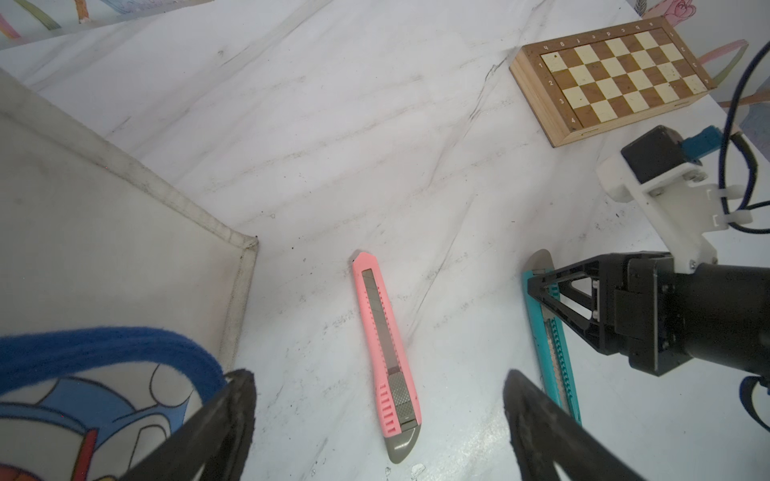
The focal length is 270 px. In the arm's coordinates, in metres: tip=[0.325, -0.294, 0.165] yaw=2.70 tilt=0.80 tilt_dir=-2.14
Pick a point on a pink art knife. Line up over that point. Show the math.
Pink art knife: at (385, 346)
Spot straight below the gripper: (359, 354)
Error right in the picture: about 0.022 m
Error up in the picture: about 0.006 m
Picture right, in the arm's axes = (cos(yaw), sin(yaw)) = (cos(2.70), sin(2.70)) = (-0.904, 0.427)
Picture up, in the arm's axes = (-sin(yaw), cos(yaw)) = (-0.427, -0.904)
Move = error right * picture right + error up * picture up = 0.022 * (-0.904, 0.427) + 0.006 * (-0.427, -0.904) = (-0.022, 0.004) m
Target = tip + move = (0.325, -0.294) + (-0.022, 0.004) = (0.303, -0.290) m
Distance to move = sqrt((-0.022)^2 + 0.004^2) = 0.022 m
Lined up before moving (within 0.02 m)? 0.022 >= 0.02, so no
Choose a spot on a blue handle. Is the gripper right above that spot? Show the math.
Blue handle: at (104, 350)
Spot straight below the gripper: (359, 354)
Error right in the picture: about -0.095 m
Error up in the picture: about 0.011 m
Picture right, in the arm's axes = (cos(yaw), sin(yaw)) = (cos(2.70), sin(2.70)) = (-0.904, 0.427)
Picture up, in the arm's axes = (-sin(yaw), cos(yaw)) = (-0.427, -0.904)
Move = error right * picture right + error up * picture up = -0.095 * (-0.904, 0.427) + 0.011 * (-0.427, -0.904) = (0.081, -0.051) m
Target = tip + move = (0.325, -0.294) + (0.081, -0.051) = (0.406, -0.345) m
Distance to move = sqrt(0.081^2 + (-0.051)^2) = 0.096 m
Lined up (within 0.02 m)? 0.096 >= 0.02, so no
